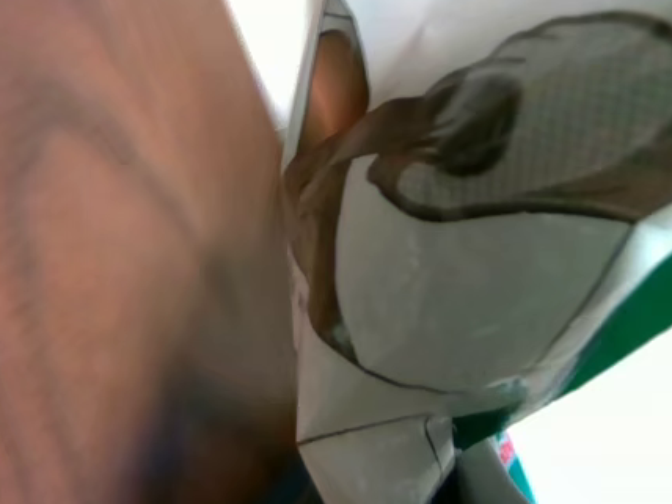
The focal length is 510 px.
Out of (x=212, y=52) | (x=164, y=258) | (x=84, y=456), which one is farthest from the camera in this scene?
(x=212, y=52)

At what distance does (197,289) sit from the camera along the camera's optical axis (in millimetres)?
210

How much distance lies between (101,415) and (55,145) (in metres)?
0.092

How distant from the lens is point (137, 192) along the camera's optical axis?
19.9cm

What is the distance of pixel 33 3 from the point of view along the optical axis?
185 mm

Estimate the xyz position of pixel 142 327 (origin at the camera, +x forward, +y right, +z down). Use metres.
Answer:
(0.193, -0.069, 0.027)

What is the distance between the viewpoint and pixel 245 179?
0.235 metres

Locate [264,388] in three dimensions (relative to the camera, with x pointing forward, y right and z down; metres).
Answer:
(0.224, -0.030, 0.058)

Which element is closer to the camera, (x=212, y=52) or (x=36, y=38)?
(x=36, y=38)

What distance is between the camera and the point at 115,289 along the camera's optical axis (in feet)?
0.617

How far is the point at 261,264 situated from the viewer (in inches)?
9.21

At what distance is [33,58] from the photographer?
0.598ft

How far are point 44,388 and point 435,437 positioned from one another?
0.143m

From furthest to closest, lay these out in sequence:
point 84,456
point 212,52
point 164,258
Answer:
point 212,52 → point 164,258 → point 84,456

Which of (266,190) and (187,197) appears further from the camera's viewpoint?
(266,190)

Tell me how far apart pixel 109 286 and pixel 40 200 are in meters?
0.035

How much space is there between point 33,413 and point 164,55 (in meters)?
0.141

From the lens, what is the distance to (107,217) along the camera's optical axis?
0.624 ft

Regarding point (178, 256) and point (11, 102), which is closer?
point (11, 102)

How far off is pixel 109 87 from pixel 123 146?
0.023 metres

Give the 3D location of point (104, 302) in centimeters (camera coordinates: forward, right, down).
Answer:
(18.5, -7.9, 1.7)

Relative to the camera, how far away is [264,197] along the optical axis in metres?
0.242

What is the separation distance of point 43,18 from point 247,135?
8.5 centimetres
